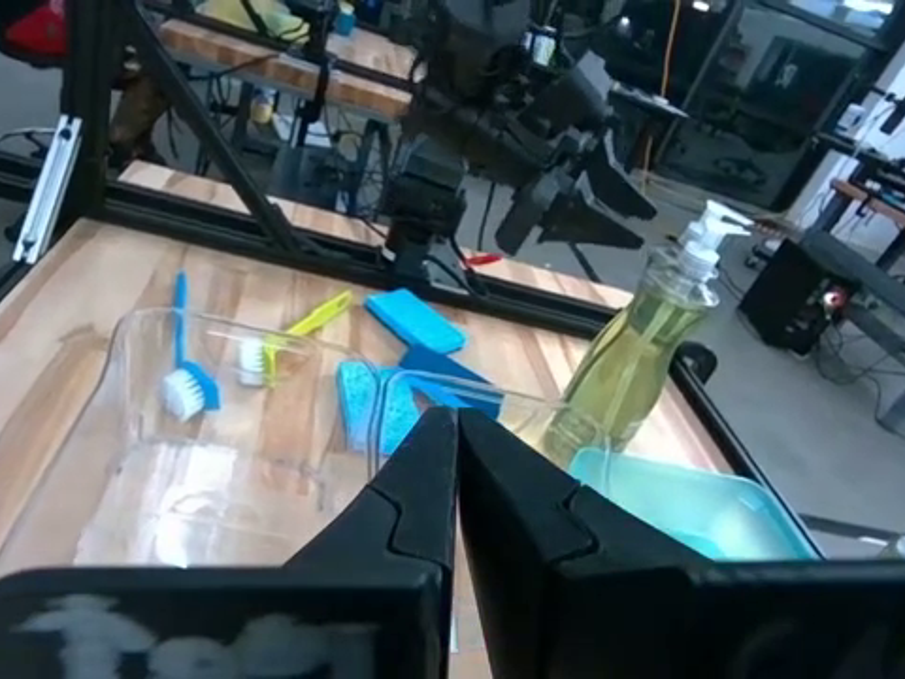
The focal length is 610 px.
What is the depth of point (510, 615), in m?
0.07
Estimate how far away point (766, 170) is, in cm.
465.2
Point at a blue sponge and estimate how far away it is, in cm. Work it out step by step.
Location: (423, 329)
Edge pixels: (376, 294), (454, 351)
Size in the image = √((454 - 376)² + (351 - 294)²) = 97 px
Real size ≈ 11.2 cm
Distance = focal length × real size / size in the image = 610 × 11.2 / 97 = 70.4 cm
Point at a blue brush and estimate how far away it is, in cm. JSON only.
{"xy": [189, 385], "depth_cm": 46.0}
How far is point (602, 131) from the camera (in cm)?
47.4
